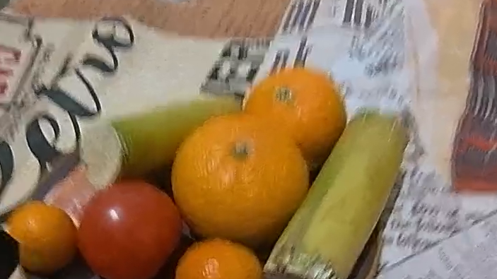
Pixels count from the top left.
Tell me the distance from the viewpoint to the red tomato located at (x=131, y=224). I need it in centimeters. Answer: Close to 18.8 centimeters.
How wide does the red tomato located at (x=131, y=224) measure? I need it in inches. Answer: Somewhere near 1.7 inches.
